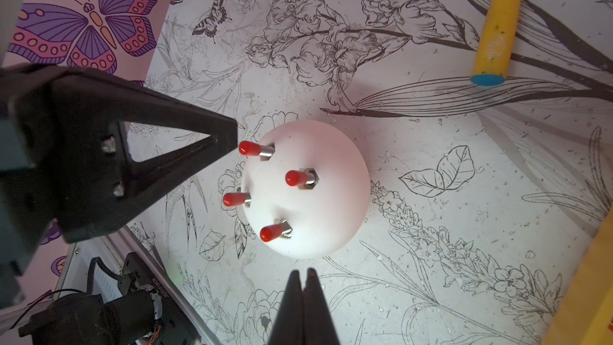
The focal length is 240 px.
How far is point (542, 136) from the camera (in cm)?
20.0
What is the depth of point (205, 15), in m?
0.413
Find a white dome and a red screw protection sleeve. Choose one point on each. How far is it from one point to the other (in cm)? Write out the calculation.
White dome: at (321, 204), depth ≈ 17.3 cm
Red screw protection sleeve: at (231, 199), depth ≈ 17.8 cm
Gap across the image ≈ 6.6 cm
Depth gap = 17.8 - 17.3 = 0.5 cm
Total distance = sqrt(gap across the image^2 + depth gap^2) = sqrt(6.6^2 + 0.5^2) = 6.6 cm
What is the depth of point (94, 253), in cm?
49.7
